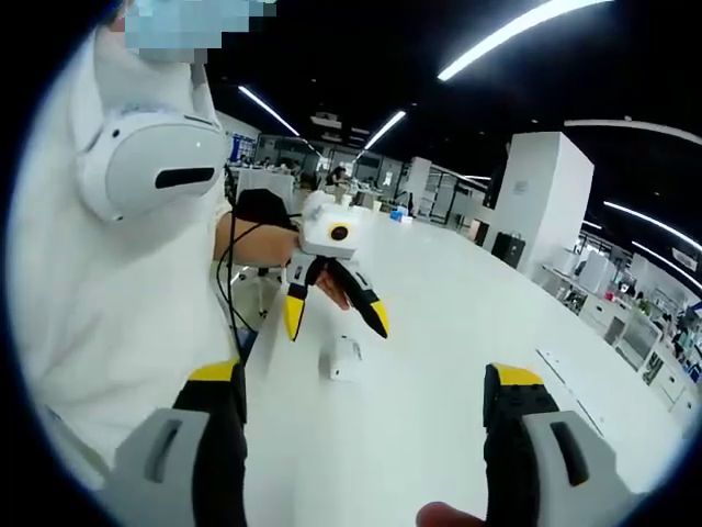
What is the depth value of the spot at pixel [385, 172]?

The z-distance from the camera to the spot at pixel [385, 172] is 5316 mm.

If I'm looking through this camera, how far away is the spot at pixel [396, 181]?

Measured from the camera, the spot at pixel [396, 181] is 5354 mm away.

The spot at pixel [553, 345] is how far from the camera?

The spot at pixel [553, 345] lies at roughly 449 mm from the camera.

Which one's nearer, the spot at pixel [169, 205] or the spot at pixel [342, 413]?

In this photo, of the spot at pixel [169, 205] and the spot at pixel [342, 413], the one closer to the camera is the spot at pixel [169, 205].

